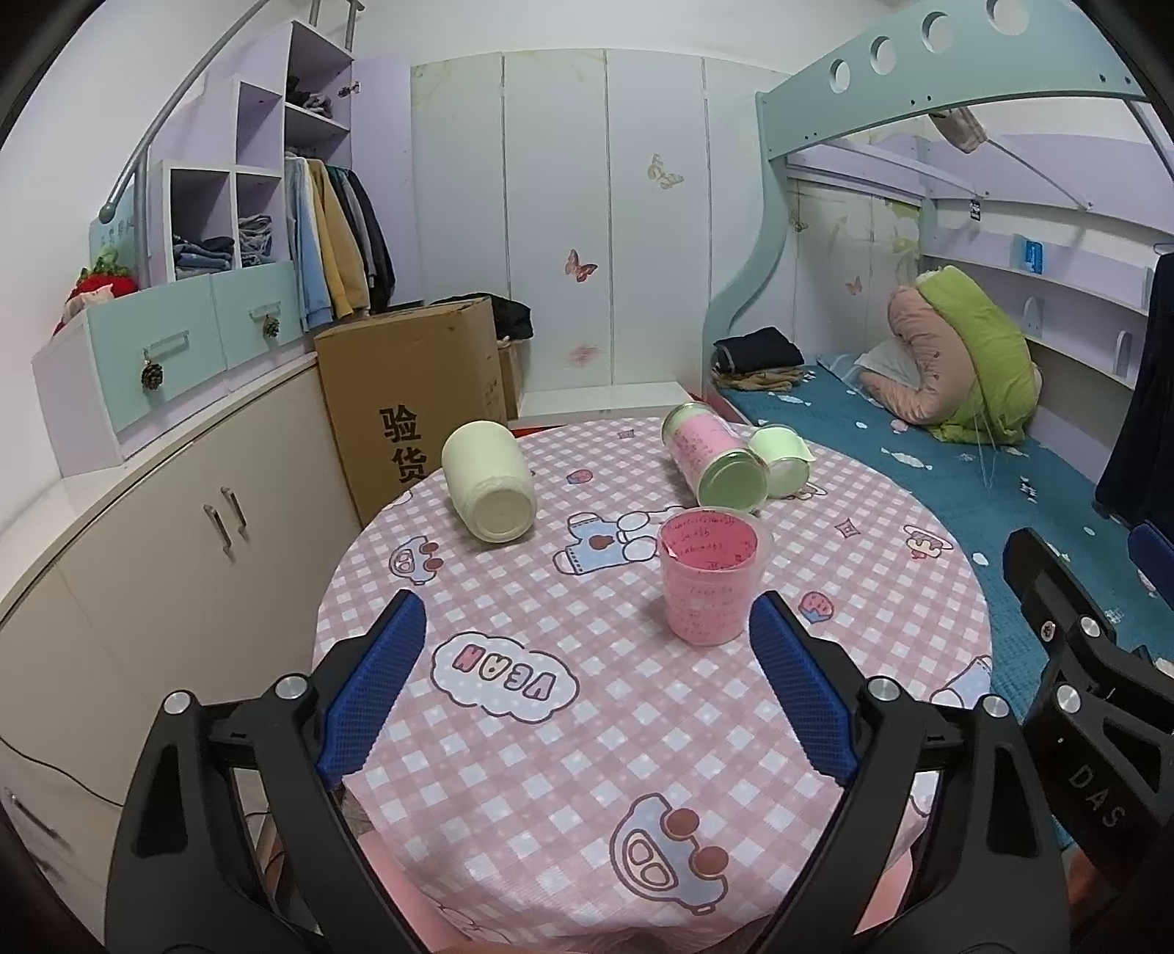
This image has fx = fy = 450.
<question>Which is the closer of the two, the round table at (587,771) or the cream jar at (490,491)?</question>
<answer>round table</answer>
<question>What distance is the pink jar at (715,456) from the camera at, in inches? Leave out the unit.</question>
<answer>14.2</answer>
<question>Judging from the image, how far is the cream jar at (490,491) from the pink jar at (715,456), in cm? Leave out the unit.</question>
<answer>18.3</answer>
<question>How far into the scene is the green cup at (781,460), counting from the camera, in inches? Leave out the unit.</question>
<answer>15.2</answer>
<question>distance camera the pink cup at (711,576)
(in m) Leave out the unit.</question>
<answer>0.232</answer>
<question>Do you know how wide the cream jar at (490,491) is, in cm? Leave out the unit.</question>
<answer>7.3</answer>
